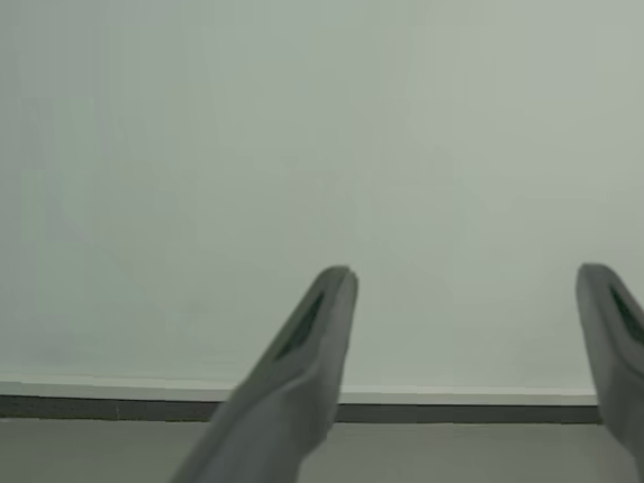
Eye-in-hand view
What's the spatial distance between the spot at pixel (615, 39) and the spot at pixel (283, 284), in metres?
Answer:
0.445 m
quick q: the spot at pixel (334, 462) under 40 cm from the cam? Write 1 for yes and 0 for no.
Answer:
0
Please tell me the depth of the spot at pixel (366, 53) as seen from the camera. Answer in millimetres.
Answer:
513 mm
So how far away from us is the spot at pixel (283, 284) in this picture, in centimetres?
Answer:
64.9 cm
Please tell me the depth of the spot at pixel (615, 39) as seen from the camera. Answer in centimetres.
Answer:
49.7 cm
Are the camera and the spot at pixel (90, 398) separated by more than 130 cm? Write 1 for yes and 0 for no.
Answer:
0
